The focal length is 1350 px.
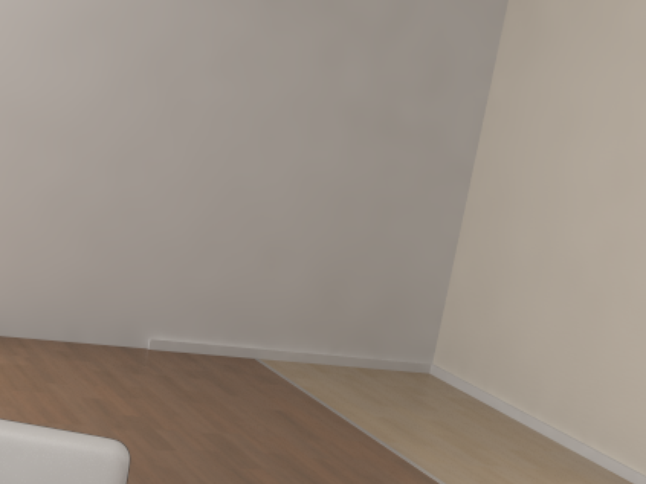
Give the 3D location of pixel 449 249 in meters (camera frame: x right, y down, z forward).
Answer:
(0.79, 0.05, 8.45)

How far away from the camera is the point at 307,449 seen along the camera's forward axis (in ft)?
20.3

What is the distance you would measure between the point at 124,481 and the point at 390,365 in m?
5.04

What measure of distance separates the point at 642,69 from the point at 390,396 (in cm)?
226

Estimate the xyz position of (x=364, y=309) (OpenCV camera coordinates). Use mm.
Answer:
(252, 412, 8259)

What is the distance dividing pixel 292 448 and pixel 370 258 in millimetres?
2249

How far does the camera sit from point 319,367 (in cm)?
808

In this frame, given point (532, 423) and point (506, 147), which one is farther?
point (506, 147)

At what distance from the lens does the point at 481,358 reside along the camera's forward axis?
8.06 metres

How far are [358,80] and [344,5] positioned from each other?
434 mm

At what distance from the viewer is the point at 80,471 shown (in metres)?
3.41

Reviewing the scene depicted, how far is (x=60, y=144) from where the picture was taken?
286 inches

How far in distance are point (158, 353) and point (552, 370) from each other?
2.21 metres

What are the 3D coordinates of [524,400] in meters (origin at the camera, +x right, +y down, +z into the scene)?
(1.15, 0.90, 7.63)

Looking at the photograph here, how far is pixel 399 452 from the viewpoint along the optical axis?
21.1ft

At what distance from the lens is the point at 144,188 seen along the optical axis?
752 cm

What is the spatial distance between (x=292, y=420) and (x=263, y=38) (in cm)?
225

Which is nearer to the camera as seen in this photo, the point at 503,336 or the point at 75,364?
the point at 75,364

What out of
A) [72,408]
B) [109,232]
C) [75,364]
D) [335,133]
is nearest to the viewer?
[72,408]

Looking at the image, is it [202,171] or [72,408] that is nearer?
[72,408]

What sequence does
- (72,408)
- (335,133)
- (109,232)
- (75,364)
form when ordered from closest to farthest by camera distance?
1. (72,408)
2. (75,364)
3. (109,232)
4. (335,133)

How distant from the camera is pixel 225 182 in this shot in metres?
7.72

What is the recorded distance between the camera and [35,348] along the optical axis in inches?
282
